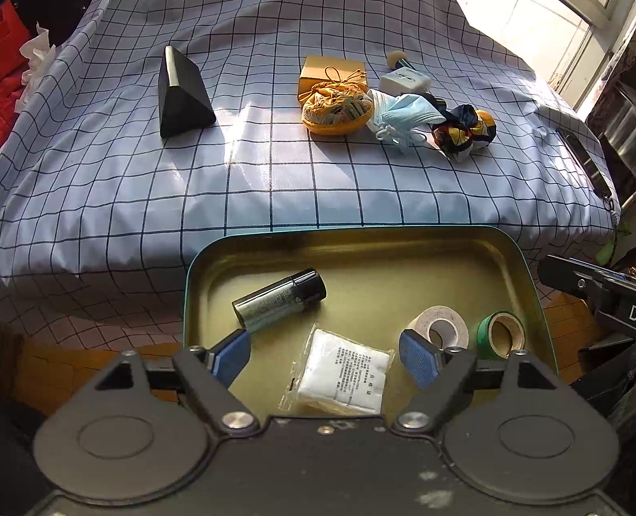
Depth estimate for point (331, 45), please. -> 439 millimeters
The tin at (517, 253) is how far from the camera? -> 250 millimeters
Range to the green tape roll at (500, 332)? -> 225 millimeters
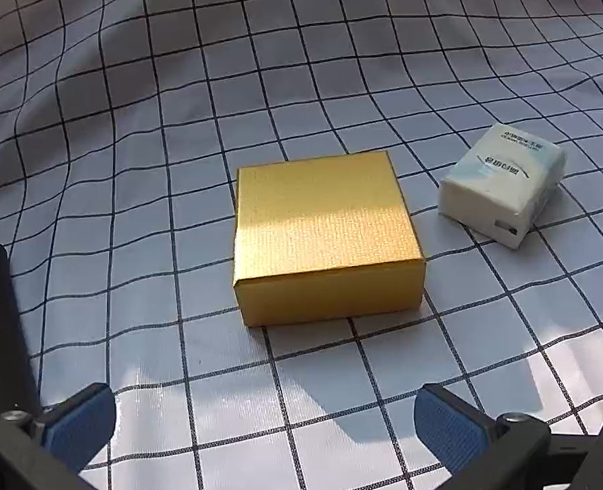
Depth estimate for point (192, 380), please. -> 216 millimeters
The checked cloth at (191, 98) is how far from the camera? -> 359 millimeters
Range to point (411, 317)? -> 229 millimeters
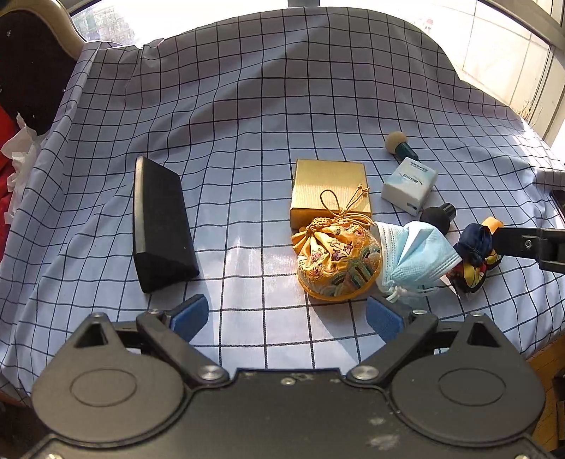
Depth estimate for the light blue face mask at (417, 254), please. -> 221 millimeters
The white tissue pack at (410, 184) is how far from the camera? -> 292 millimeters
Range to the yellow embroidered drawstring pouch at (335, 261)? -> 214 millimeters
